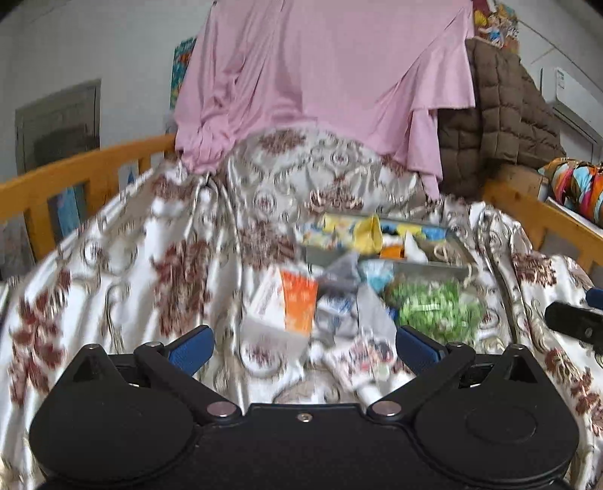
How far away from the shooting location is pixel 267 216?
655 millimetres

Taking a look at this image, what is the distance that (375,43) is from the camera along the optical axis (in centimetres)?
93.6

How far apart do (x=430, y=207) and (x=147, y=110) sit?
1340 mm

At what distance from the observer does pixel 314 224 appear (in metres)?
0.651

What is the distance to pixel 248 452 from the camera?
0.046m

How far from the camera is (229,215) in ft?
1.819

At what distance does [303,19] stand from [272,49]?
20.4 cm

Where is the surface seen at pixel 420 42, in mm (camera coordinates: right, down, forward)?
(522, -990, 908)

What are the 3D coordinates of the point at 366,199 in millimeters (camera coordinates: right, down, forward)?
(170, -172, 761)

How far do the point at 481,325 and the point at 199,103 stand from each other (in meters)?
1.263

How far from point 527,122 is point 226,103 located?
3.943 ft

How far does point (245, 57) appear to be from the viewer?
975 mm

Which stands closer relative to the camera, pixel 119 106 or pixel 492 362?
pixel 492 362

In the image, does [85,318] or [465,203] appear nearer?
[85,318]

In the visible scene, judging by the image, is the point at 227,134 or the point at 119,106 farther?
the point at 119,106

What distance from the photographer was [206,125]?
956 mm

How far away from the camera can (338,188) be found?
2.488ft

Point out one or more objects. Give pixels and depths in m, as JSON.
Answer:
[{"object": "shallow grey tray", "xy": [415, 266], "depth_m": 0.490}, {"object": "orange-and-white cloth", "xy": [298, 305], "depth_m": 0.345}, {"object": "floral bedspread", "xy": [113, 271], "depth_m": 0.300}]
